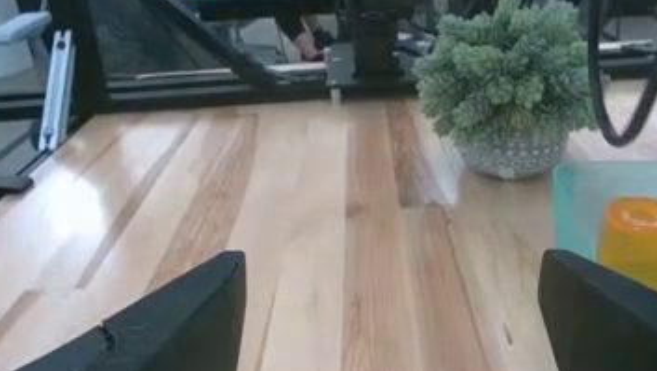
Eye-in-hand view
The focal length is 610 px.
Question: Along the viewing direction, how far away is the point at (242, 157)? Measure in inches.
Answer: 24.0

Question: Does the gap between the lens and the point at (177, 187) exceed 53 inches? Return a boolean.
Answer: false

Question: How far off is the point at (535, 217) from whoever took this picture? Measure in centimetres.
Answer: 45.5

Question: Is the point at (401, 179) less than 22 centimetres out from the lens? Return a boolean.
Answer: false

